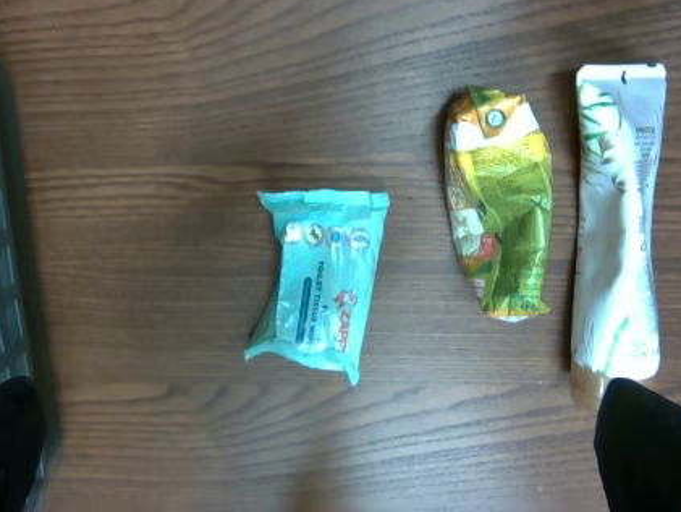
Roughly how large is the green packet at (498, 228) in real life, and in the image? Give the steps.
Real size ≈ 12.9 cm
Opposite edges: (498, 91), (498, 318)
Size in pixels = 318 - 91 = 227 px
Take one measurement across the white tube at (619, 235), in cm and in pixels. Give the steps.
Real size ≈ 4.2 cm
Opposite edges: (578, 234), (651, 236)
Size in pixels = sqrt((651 - 578)^2 + (236 - 234)^2) = 73 px
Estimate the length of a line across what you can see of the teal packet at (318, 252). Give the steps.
Real size ≈ 12.6 cm
Opposite edges: (308, 367), (325, 190)
Size in pixels = sqrt((325 - 308)^2 + (367 - 190)^2) = 178 px
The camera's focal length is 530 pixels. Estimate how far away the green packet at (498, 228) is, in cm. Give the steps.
Distance = focal length * real size / size in pixels = 530 * 12.9 / 227 = 30.1 cm
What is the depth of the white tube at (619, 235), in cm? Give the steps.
Distance = focal length * real size / size in pixels = 530 * 4.2 / 73 = 30.5 cm
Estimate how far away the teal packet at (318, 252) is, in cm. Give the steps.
Distance = focal length * real size / size in pixels = 530 * 12.6 / 178 = 37.5 cm
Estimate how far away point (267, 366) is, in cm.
38.5
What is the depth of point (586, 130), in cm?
30.1
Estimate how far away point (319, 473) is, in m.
0.396
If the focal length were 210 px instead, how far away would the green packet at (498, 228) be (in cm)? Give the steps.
Distance = focal length * real size / size in pixels = 210 * 12.9 / 227 = 11.9 cm
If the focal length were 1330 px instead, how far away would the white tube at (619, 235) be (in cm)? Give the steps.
Distance = focal length * real size / size in pixels = 1330 * 4.2 / 73 = 76.5 cm
